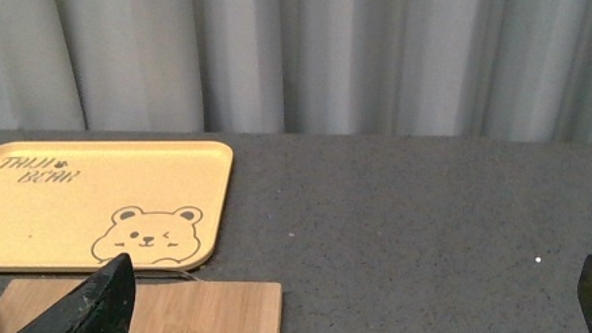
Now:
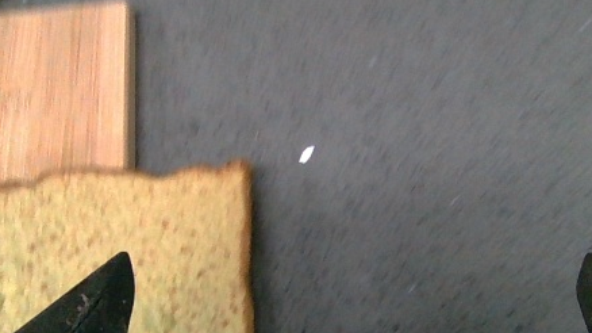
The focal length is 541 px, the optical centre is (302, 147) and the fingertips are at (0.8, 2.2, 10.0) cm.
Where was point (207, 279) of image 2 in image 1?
out of view
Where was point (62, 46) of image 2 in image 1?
[235, 307]
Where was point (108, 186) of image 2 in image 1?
out of view
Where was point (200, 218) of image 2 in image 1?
out of view
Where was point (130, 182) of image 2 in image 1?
out of view
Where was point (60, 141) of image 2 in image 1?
out of view
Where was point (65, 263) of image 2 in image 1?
out of view
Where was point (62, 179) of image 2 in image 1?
out of view
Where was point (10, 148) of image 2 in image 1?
out of view
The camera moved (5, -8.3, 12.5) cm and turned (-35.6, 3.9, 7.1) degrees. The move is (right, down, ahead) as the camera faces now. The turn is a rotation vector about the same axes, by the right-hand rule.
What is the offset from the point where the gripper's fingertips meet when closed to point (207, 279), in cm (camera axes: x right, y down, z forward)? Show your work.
Match in image 1: out of view, so can't triangulate
Depth ≈ 23.9 cm
Right of the camera = (x − centre x) × depth / focal length = (207 − 302) × 23.9 / 541 = -4.2 cm
Down from the camera = (y − centre y) × depth / focal length = (279 − 147) × 23.9 / 541 = 5.8 cm
Offset = (right, down, depth) − fingertips = (-4.2, 5.8, 23.9) − (0.8, 2.2, 10.0) = (-5.0, 3.6, 13.9) cm
Would closing now pinch that exact spot? no
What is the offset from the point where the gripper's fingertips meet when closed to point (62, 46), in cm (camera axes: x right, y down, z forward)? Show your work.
Match in image 1: (235, 307)
Lens distortion: small
Without the rotation = (235, 307) rotated by (35.6, -3.9, -7.1) degrees = (194, -30)
Parallax in x = 194 − 62 = 132 px
Pixels from centre = 194 − 302 = -108 px
Depth = (focal length × move right − pixels from centre × move ahead) / parallax = (541 × 5 − (-108) × 12.5) / 132 = (2705 − (-1350)) / 132 = 4055 / 132 = 30.7 cm
Right of the camera = (x − centre x) × depth / focal length = (62 − 302) × 30.7 / 541 = -13.6 cm
Down from the camera = (y − centre y) × depth / focal length = (46 − 147) × 30.7 / 541 = -5.7 cm
Offset = (right, down, depth) − fingertips = (-13.6, -5.7, 30.7) − (0.8, 2.2, 10.0) = (-14.4, -7.9, 20.7) cm
Would closing now pinch that exact spot? no
